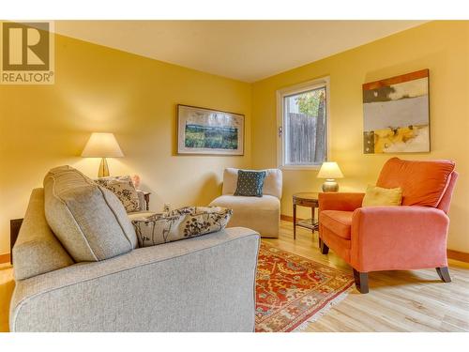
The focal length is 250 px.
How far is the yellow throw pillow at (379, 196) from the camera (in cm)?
219.3
